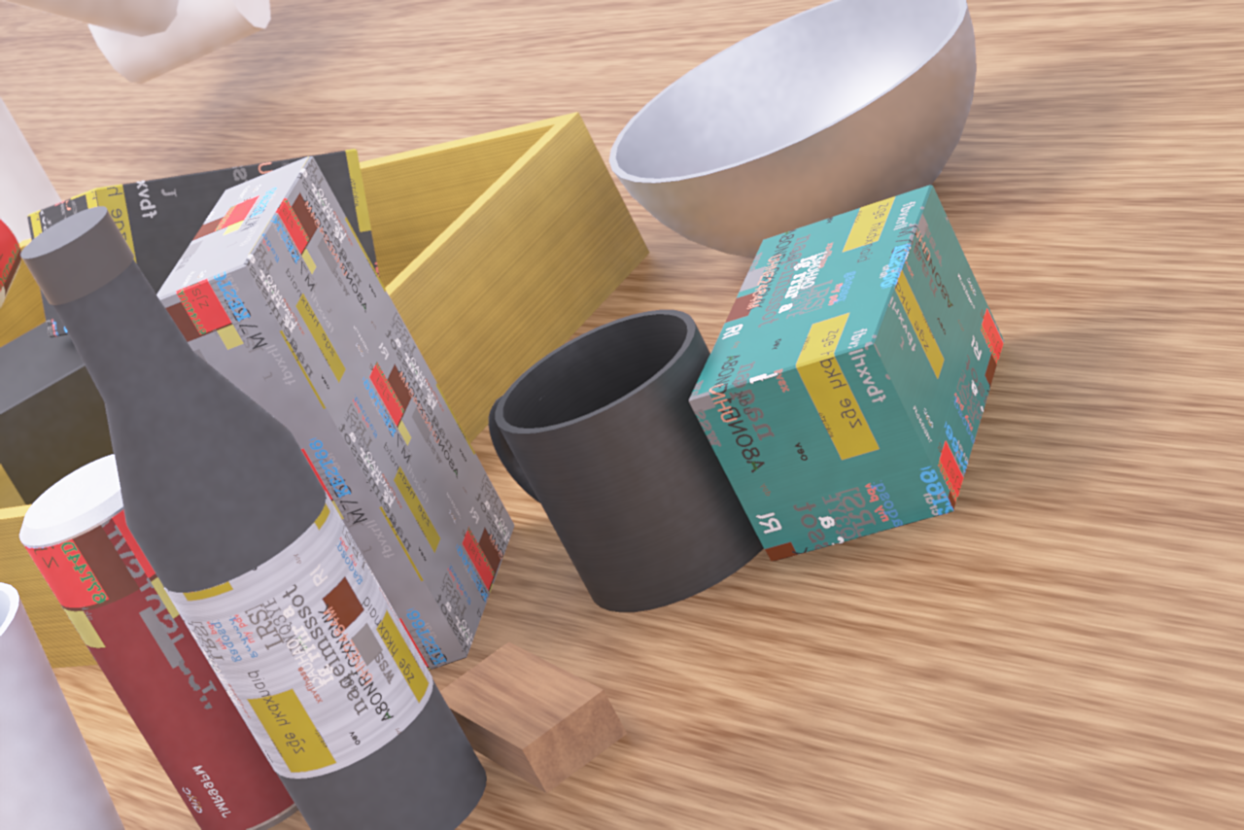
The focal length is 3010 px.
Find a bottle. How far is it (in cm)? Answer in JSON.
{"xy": [258, 558], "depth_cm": 94.1}
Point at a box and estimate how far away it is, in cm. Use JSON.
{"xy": [850, 376], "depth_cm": 100.4}
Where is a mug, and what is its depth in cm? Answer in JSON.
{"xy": [626, 462], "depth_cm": 103.5}
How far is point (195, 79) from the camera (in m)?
2.110
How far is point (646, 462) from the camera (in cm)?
103.6
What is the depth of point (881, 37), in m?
1.344
